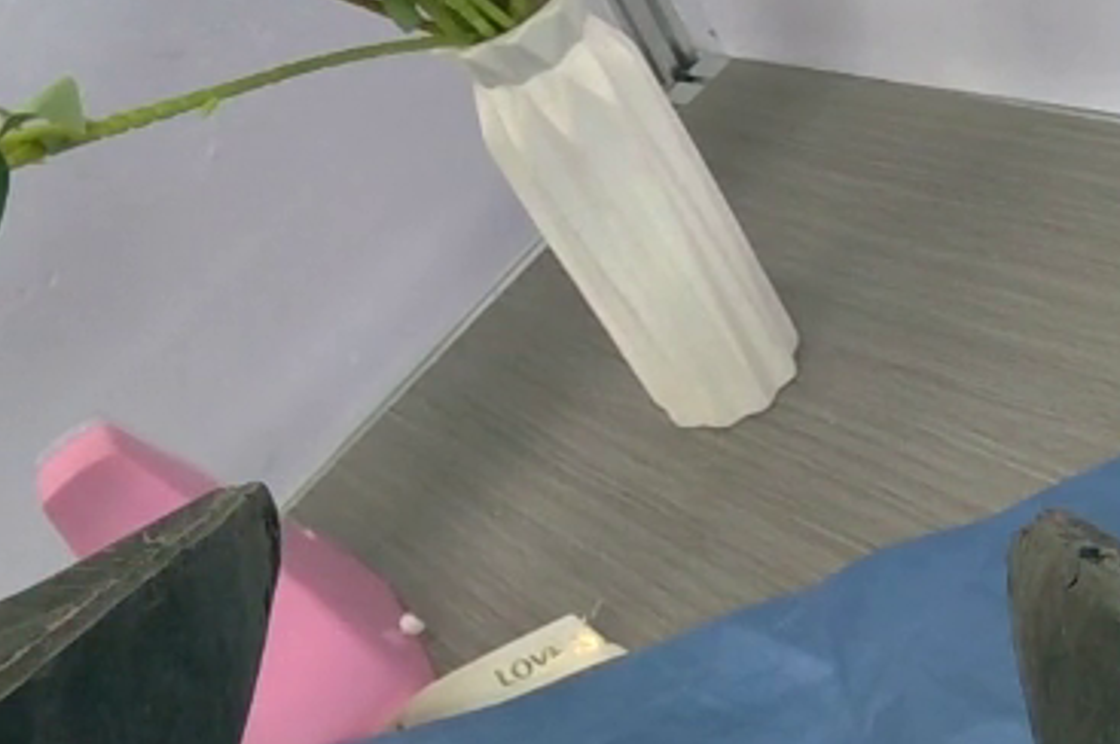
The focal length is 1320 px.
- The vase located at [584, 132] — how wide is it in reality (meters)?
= 0.079
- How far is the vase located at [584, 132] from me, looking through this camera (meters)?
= 0.553
